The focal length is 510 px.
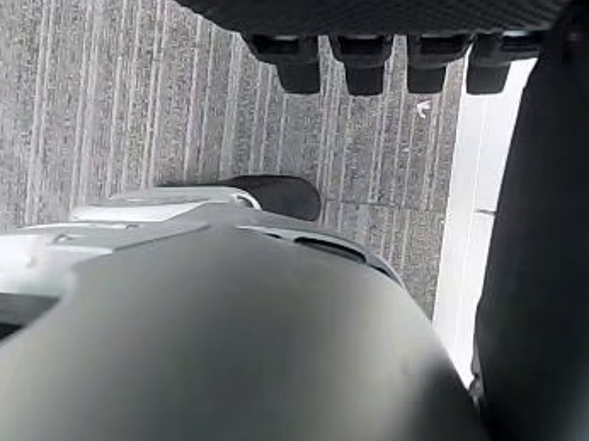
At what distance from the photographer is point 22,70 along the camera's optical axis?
0.613 m

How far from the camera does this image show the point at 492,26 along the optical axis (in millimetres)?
71

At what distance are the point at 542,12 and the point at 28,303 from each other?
0.102 metres

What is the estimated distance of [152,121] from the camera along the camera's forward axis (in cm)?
61.9

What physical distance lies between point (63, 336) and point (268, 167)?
0.553 m

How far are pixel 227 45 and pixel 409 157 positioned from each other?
25.6 cm

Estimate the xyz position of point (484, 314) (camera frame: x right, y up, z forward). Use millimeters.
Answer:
(28, -14, 72)

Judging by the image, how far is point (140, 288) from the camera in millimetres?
87

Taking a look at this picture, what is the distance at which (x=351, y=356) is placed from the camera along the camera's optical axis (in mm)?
77

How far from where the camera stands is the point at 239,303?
0.082 metres

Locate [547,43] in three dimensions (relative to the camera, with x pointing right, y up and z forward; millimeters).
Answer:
(30, 21, 56)

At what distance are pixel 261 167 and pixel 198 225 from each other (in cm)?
51.5

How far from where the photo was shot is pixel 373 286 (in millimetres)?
91

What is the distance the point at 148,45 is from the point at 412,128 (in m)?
0.324

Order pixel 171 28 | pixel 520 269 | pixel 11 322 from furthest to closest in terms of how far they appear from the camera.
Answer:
pixel 171 28 > pixel 11 322 > pixel 520 269

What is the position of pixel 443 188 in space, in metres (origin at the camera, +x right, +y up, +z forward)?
(0.190, 0.041, 0.625)

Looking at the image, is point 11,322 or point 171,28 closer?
point 11,322

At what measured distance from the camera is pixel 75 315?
0.083 metres

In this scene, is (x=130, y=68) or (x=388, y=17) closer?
(x=388, y=17)

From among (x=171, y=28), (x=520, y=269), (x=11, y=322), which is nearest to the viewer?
(x=520, y=269)

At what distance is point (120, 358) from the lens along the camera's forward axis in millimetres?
75

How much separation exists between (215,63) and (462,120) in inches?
11.94
